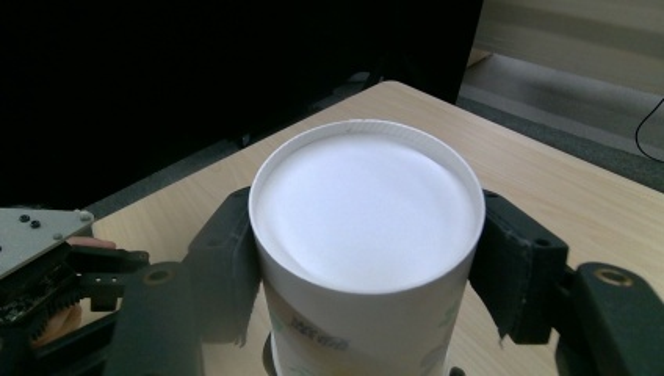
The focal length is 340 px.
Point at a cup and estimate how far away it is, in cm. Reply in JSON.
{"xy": [365, 206], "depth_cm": 8.3}
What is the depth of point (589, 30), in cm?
125.4
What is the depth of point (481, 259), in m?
0.09
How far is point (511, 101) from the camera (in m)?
1.71
